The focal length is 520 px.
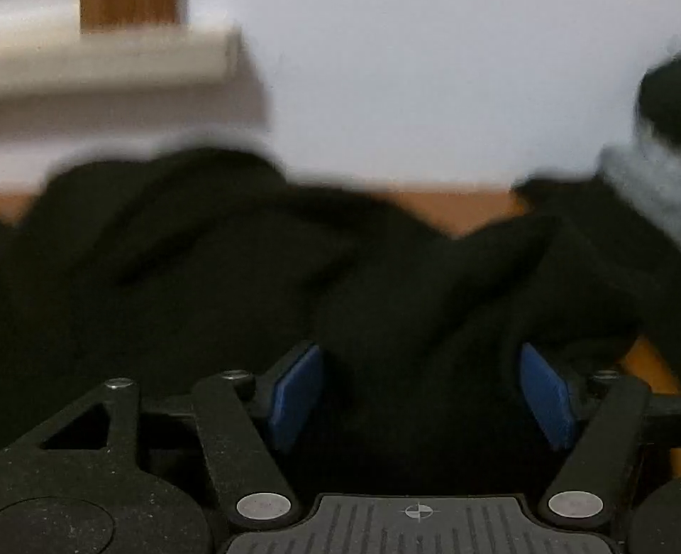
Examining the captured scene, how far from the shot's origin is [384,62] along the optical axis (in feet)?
1.103

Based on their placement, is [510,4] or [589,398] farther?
[510,4]

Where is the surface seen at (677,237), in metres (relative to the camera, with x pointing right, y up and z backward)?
(0.214, 0.021, -0.288)

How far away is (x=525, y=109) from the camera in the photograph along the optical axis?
0.360 metres

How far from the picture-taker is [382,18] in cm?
31.9

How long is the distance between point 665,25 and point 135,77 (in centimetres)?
39.2

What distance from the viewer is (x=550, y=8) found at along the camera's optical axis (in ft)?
1.040

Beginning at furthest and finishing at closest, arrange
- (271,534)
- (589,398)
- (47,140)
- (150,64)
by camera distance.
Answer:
(47,140) → (150,64) → (589,398) → (271,534)

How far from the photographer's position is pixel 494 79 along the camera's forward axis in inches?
13.66

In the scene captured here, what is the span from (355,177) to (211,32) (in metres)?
0.147

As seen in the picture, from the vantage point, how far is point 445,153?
0.377 m

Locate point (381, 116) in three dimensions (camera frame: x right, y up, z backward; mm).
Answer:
(28, 112, -358)

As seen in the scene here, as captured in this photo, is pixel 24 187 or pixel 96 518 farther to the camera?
pixel 24 187

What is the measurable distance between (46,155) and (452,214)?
1.014ft

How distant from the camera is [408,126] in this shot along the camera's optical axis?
1.192ft

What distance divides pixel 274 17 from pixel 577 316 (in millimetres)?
281

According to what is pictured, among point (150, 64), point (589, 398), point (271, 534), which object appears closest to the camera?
point (271, 534)

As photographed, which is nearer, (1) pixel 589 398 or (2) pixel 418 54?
(1) pixel 589 398

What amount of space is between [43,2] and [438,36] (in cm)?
35.0

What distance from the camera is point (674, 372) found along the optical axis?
0.718 feet

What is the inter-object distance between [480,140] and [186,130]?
215 mm

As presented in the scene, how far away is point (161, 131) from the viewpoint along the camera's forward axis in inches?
13.86

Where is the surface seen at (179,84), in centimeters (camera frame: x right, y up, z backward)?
(-11.3, 12.6, -33.3)
